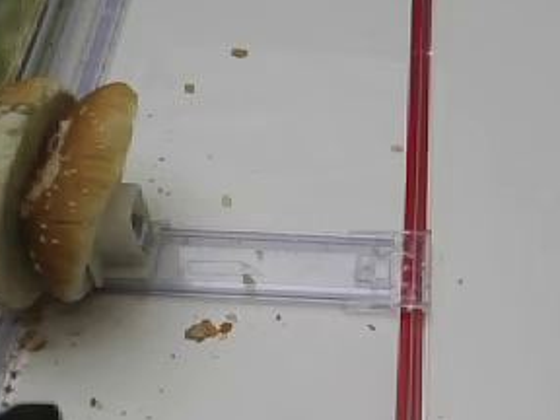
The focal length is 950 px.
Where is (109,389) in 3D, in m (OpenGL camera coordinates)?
(-0.066, -0.070, -0.382)

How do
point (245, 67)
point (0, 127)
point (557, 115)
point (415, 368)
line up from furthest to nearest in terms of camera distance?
point (245, 67) > point (557, 115) > point (415, 368) > point (0, 127)

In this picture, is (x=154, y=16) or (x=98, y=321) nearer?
(x=98, y=321)

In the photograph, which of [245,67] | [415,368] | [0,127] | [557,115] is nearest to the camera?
[0,127]

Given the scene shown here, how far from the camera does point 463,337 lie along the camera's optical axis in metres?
0.386

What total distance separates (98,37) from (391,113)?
0.521ft

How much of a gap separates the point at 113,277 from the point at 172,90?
4.68 inches

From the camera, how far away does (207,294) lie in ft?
1.334

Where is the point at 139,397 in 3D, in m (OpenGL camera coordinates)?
(-0.054, -0.073, -0.379)

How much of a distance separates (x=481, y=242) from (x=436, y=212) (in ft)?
0.083

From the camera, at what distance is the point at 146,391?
380mm

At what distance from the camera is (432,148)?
0.451 m

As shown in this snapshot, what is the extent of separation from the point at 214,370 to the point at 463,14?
9.66 inches

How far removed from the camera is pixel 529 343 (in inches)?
15.05

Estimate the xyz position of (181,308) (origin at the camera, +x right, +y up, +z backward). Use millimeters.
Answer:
(-40, -41, -403)

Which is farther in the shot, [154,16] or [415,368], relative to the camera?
[154,16]

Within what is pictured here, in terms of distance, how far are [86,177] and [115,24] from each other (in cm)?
19.0

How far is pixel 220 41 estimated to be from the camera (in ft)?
1.653

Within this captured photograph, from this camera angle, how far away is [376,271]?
0.408 m

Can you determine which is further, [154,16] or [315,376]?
[154,16]

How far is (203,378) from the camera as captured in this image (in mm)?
382

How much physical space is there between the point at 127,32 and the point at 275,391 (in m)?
0.226

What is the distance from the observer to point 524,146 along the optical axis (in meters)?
0.448
